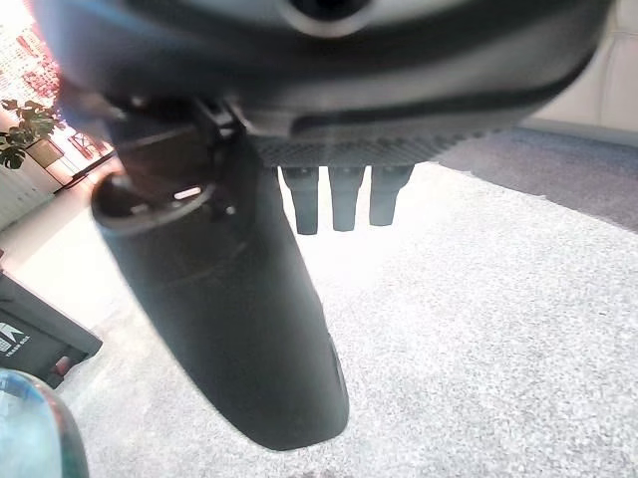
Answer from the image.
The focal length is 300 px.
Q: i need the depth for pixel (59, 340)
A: 0.713 meters
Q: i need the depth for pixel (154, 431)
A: 0.556 meters
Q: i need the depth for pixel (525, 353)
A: 0.367 meters
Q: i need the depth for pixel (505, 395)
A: 0.346 meters
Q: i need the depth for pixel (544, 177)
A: 0.557 meters
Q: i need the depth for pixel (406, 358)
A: 0.431 meters
